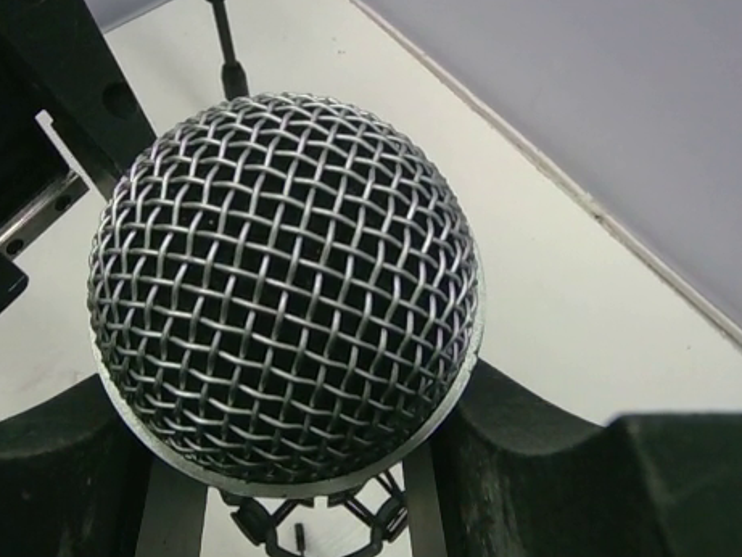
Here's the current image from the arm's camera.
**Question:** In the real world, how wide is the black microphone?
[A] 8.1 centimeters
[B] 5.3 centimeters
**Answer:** B

